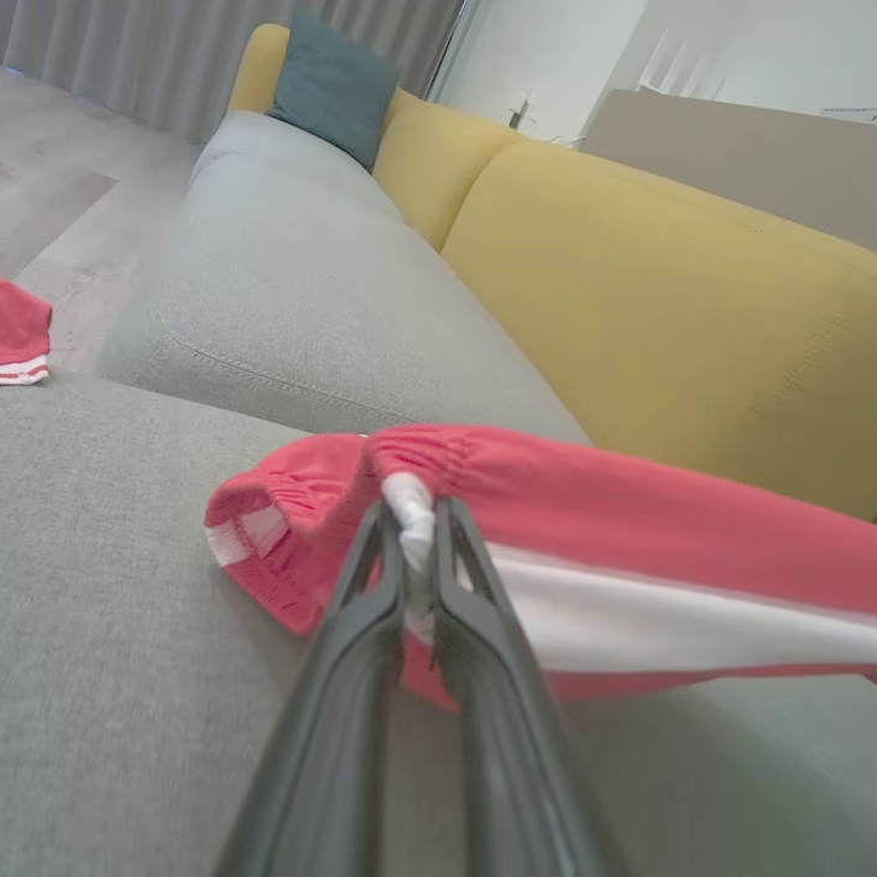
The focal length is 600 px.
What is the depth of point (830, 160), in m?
0.956
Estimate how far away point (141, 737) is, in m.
0.178
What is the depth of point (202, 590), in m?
0.235
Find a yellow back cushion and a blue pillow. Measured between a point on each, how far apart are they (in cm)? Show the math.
Yellow back cushion: pixel (707, 306), depth ≈ 71.0 cm
Blue pillow: pixel (335, 78), depth ≈ 231.5 cm
Difference across the image ≈ 148.6 cm
Depth difference = 231.5 - 71.0 = 160.5 cm
Straight-line distance = √(difference across the image² + depth difference²) = √(148.6² + 160.5²) = 218.7 cm
